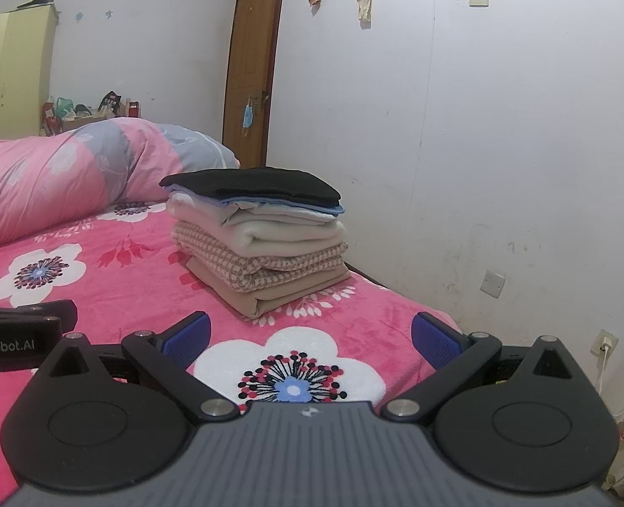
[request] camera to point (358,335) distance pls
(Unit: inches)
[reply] The depth is 17.8in.
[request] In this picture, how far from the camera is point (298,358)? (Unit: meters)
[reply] Maybe 0.399m.
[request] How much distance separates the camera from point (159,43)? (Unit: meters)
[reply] About 1.936m from the camera.
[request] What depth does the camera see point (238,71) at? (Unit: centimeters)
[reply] It's roughly 217.8cm from the lens.
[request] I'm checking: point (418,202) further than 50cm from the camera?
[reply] yes
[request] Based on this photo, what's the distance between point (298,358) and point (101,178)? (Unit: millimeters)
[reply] 745mm or so.
